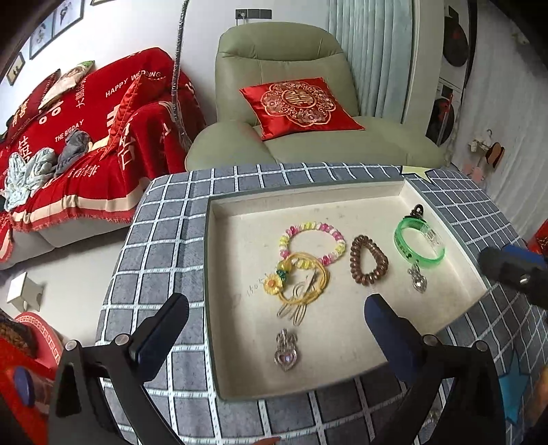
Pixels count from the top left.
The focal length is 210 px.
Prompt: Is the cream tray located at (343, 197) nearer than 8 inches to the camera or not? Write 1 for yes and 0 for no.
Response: 0

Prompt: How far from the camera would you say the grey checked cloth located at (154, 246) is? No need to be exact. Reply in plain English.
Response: Maybe 9 inches.

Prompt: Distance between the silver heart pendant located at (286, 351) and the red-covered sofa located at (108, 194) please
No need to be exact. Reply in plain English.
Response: The distance is about 34 inches.

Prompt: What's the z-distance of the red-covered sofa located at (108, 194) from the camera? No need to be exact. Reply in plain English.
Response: 25 inches.

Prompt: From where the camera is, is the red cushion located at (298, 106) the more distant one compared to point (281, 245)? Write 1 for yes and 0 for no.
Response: 1

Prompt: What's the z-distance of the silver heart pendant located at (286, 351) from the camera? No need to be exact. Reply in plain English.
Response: About 6 inches from the camera.

